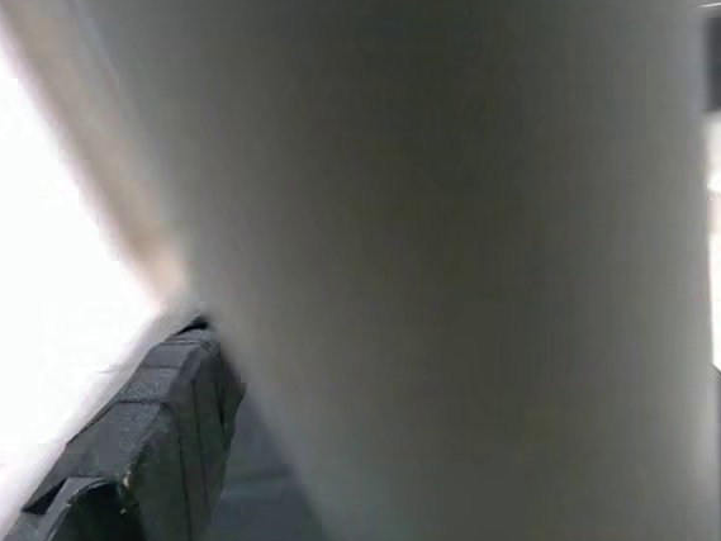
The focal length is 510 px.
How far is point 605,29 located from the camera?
4.1 centimetres

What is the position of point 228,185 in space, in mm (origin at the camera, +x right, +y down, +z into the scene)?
(-16, -10, 63)

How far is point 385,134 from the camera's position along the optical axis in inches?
1.91

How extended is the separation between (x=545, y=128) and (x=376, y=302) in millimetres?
22

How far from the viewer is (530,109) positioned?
4.3cm

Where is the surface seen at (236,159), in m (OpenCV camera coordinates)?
(-0.015, -0.013, 0.062)

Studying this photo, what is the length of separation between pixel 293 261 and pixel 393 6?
2.9cm

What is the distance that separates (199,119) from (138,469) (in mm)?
42

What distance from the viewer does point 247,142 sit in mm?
61

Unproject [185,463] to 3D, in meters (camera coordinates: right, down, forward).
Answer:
(-0.023, 0.025, 0.068)

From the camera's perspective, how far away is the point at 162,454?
64 mm

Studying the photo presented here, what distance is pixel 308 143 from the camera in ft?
0.177

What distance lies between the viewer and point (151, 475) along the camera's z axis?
2.42 inches

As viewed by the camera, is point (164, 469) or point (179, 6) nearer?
point (179, 6)

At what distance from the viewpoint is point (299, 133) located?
0.180ft

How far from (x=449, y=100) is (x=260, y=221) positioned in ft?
0.091

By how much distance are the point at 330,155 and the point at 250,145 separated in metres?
0.014

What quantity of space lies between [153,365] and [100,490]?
0.87 inches

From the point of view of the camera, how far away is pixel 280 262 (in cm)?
6.2
